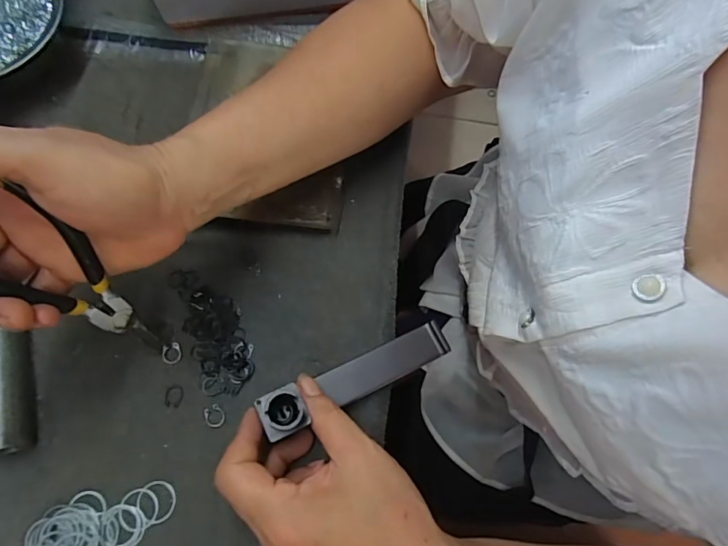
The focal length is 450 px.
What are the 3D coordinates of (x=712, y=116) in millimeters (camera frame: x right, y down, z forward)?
(138, -62, 182)

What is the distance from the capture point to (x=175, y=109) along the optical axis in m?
0.363

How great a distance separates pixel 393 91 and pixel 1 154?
208mm

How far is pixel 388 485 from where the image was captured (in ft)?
0.750

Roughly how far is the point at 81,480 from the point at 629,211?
334 millimetres

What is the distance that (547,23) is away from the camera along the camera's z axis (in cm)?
22.0

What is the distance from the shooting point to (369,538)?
21.5cm

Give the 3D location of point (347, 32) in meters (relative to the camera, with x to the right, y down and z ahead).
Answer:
(-0.010, -0.145, 0.271)

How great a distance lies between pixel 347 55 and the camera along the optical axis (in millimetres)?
265

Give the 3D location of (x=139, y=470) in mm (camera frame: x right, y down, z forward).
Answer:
(-138, 121, 273)

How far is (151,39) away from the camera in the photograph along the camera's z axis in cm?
38.0

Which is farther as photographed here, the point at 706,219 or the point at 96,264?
the point at 96,264

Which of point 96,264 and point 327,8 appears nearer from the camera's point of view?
point 96,264

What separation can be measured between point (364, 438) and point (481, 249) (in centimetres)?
16.8

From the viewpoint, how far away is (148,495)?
26.8cm

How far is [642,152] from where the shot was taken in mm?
199

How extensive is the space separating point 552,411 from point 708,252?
0.131m

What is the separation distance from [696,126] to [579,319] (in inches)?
3.71

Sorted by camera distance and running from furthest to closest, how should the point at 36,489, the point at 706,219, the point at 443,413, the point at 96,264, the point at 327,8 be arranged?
the point at 443,413 → the point at 327,8 → the point at 36,489 → the point at 96,264 → the point at 706,219

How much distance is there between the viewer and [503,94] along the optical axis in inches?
10.21

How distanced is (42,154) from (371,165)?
209 millimetres

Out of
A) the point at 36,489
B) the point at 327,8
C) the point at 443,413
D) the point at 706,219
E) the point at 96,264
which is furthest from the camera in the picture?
the point at 443,413

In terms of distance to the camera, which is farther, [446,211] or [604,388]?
[446,211]
